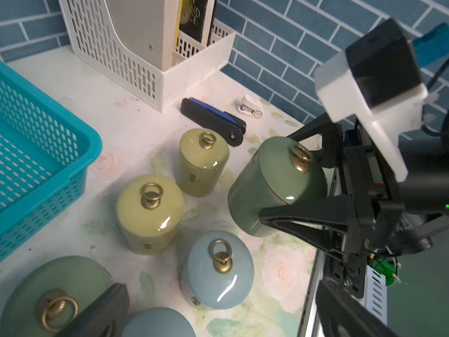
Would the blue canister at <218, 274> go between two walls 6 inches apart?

Yes.

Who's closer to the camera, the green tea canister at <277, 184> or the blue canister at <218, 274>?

The green tea canister.

